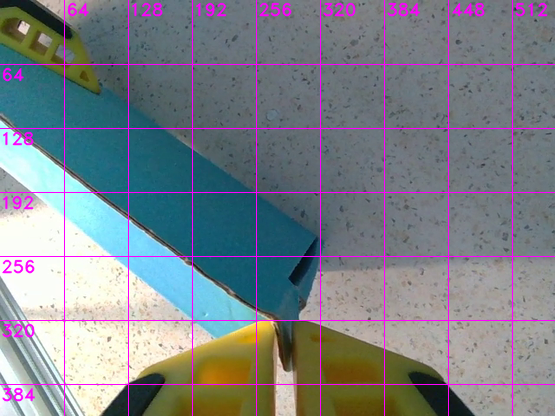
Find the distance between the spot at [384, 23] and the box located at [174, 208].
Best guess: 18.3 cm.
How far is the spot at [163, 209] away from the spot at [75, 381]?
Around 25.3 cm.
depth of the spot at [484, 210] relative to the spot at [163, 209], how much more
Looks like 7.9 cm.
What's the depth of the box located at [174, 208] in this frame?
Close to 13.2 cm.
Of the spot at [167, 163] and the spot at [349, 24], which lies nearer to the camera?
Closer: the spot at [167, 163]
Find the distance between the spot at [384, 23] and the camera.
It's about 21.7 cm away.
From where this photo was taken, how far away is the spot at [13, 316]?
I'd estimate 30.4 cm.
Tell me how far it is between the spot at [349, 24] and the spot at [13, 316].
~37.0 cm
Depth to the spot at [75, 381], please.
It's about 28.7 cm away.
